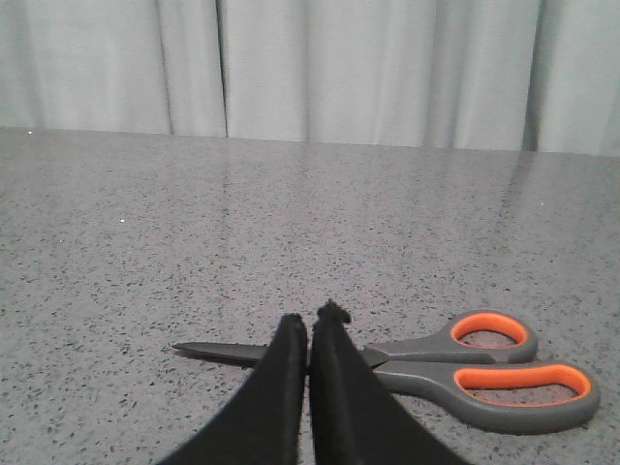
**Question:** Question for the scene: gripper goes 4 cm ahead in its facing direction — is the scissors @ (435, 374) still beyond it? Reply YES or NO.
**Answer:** YES

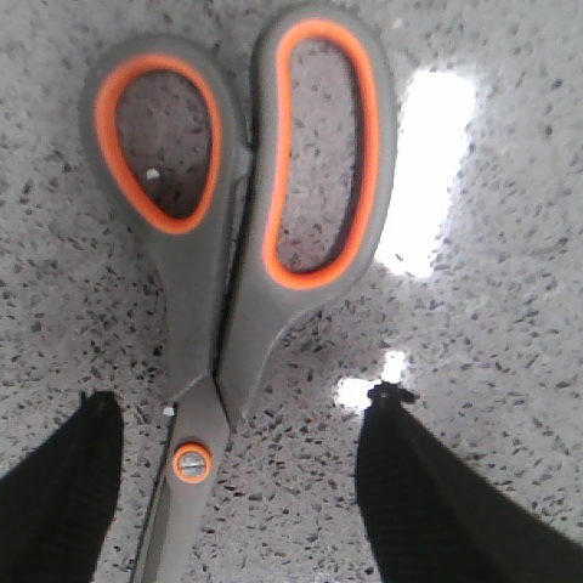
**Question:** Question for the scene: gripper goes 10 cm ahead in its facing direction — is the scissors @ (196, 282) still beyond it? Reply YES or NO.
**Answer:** NO

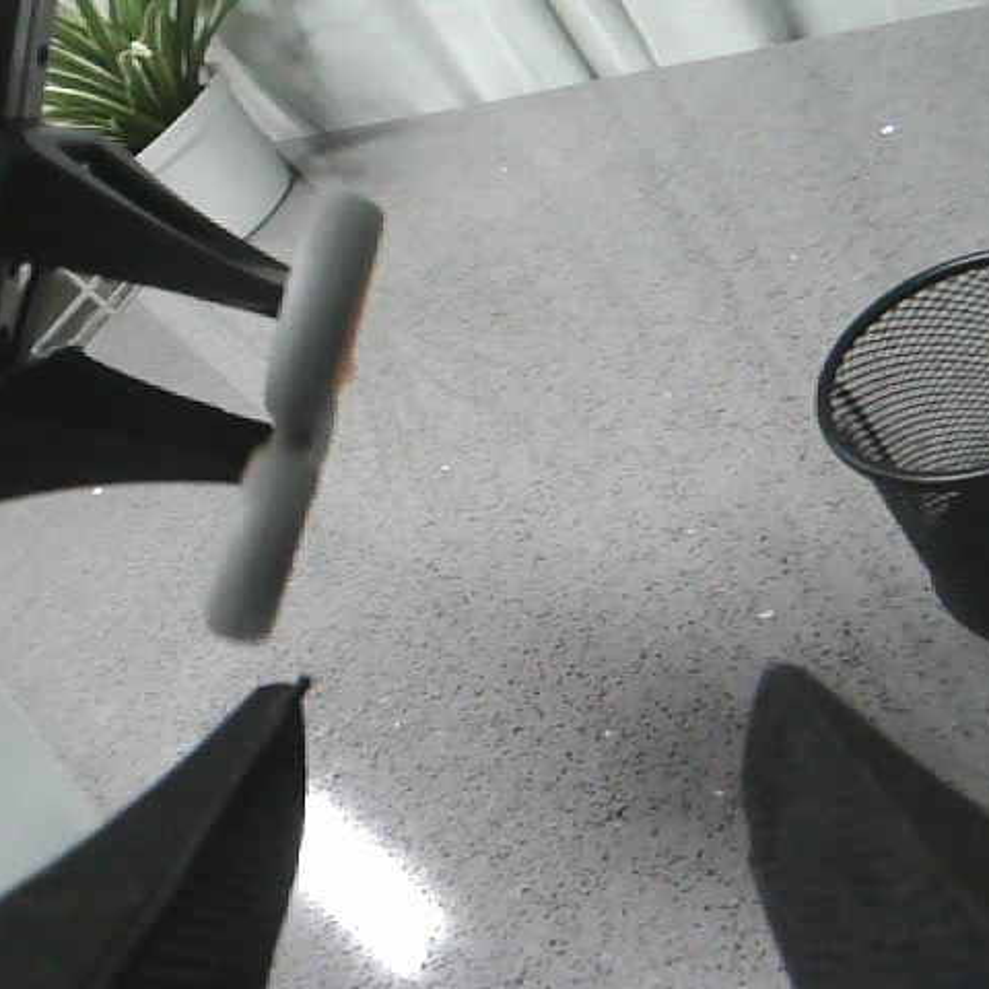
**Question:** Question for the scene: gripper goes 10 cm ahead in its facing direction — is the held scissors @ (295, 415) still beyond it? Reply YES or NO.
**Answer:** NO

